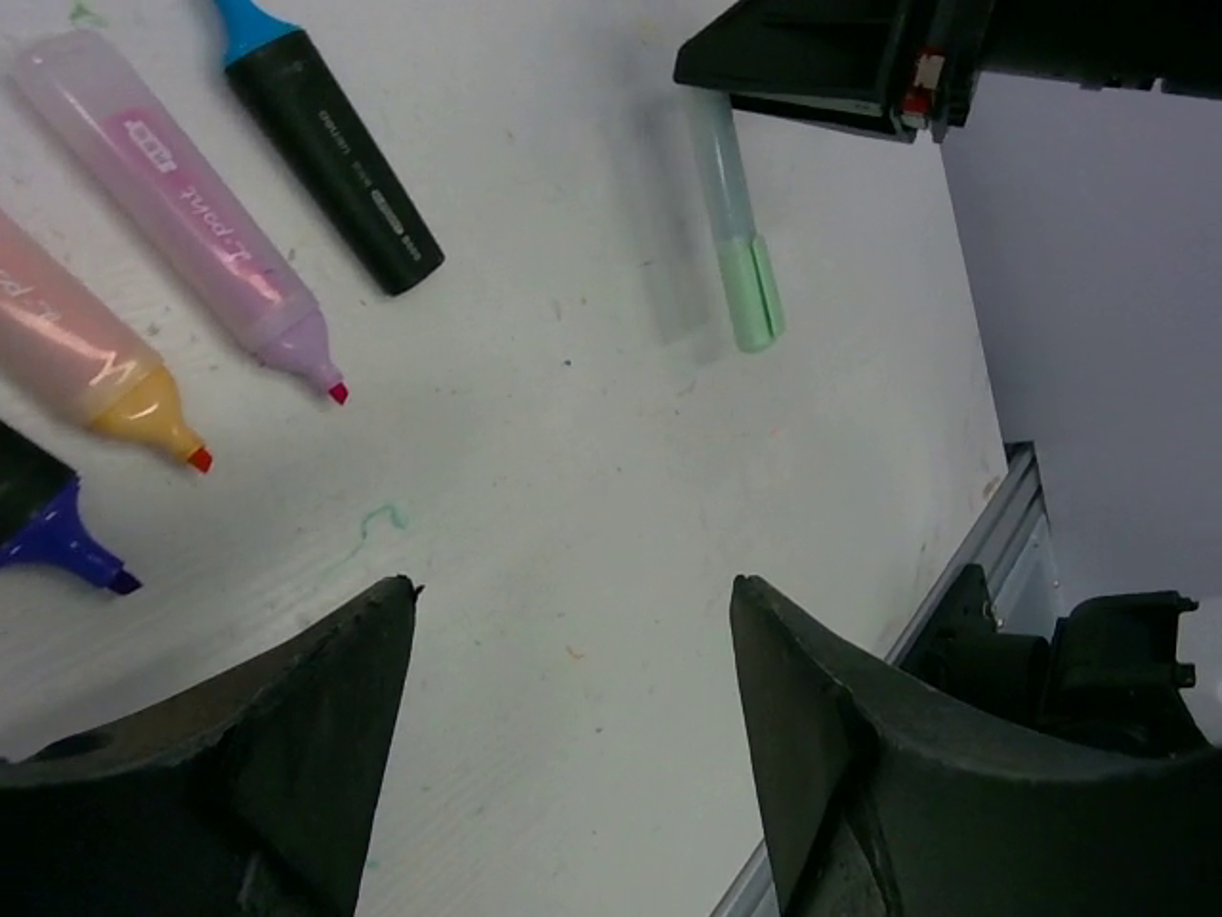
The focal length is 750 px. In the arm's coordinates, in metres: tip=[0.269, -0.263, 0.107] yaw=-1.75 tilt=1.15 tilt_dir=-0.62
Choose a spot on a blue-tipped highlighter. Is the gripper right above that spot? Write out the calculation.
Blue-tipped highlighter: pixel (41, 488)
Going straight down, the gripper lands at: (354, 575)
Offset right in the picture ~ -0.079 m
Offset up in the picture ~ 0.019 m
Picture right, in the arm's axes = (cos(yaw), sin(yaw)) = (cos(-1.75), sin(-1.75)) = (-0.178, -0.984)
Picture up, in the arm's axes = (-sin(yaw), cos(yaw)) = (0.984, -0.178)
Move = offset right * picture right + offset up * picture up = -0.079 * (-0.178, -0.984) + 0.019 * (0.984, -0.178) = (0.033, 0.074) m
Goal = tip + move = (0.269, -0.263) + (0.033, 0.074) = (0.302, -0.189) m
Distance to move = sqrt(0.033**2 + 0.074**2) = 0.081 m
Lined up (within 0.02 m)? 0.081 >= 0.02, so no
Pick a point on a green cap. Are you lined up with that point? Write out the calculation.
Green cap: pixel (749, 281)
Going straight down, the gripper lands at: (354, 575)
Offset right in the picture ~ 0.135 m
Offset up in the picture ~ 0.114 m
Picture right, in the arm's axes = (cos(yaw), sin(yaw)) = (cos(-1.75), sin(-1.75)) = (-0.178, -0.984)
Picture up, in the arm's axes = (-sin(yaw), cos(yaw)) = (0.984, -0.178)
Move = offset right * picture right + offset up * picture up = 0.135 * (-0.178, -0.984) + 0.114 * (0.984, -0.178) = (0.088, -0.153) m
Goal = tip + move = (0.269, -0.263) + (0.088, -0.153) = (0.357, -0.416) m
Distance to move = sqrt(0.088**2 + (-0.153)**2) = 0.177 m
Lined up (within 0.02 m)? 0.177 >= 0.02, so no
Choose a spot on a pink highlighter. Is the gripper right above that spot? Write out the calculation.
Pink highlighter: pixel (73, 77)
Going straight down, the gripper lands at: (354, 575)
Offset right in the picture ~ -0.080 m
Offset up in the picture ~ 0.114 m
Picture right, in the arm's axes = (cos(yaw), sin(yaw)) = (cos(-1.75), sin(-1.75)) = (-0.178, -0.984)
Picture up, in the arm's axes = (-sin(yaw), cos(yaw)) = (0.984, -0.178)
Move = offset right * picture right + offset up * picture up = -0.080 * (-0.178, -0.984) + 0.114 * (0.984, -0.178) = (0.126, 0.058) m
Goal = tip + move = (0.269, -0.263) + (0.126, 0.058) = (0.395, -0.205) m
Distance to move = sqrt(0.126**2 + 0.058**2) = 0.139 m
Lined up (within 0.02 m)? 0.139 >= 0.02, so no
